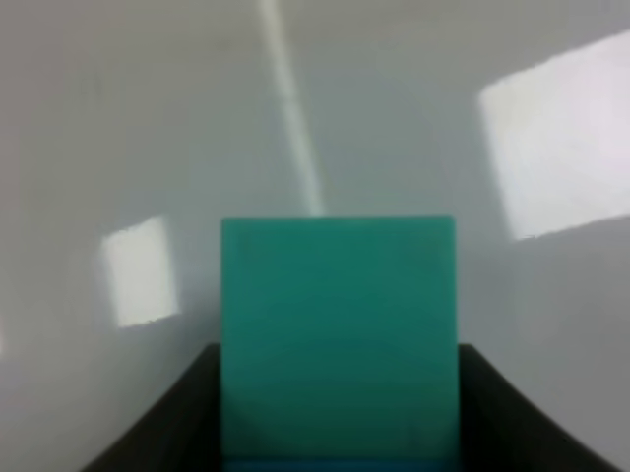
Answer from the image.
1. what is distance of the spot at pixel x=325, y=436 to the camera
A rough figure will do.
~11 cm
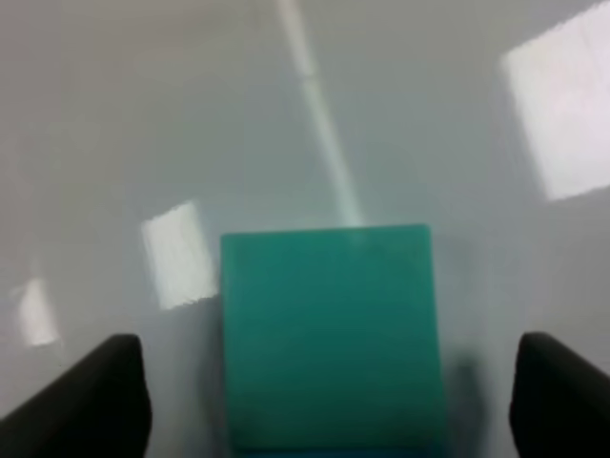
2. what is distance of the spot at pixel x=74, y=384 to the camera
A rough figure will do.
~10 cm
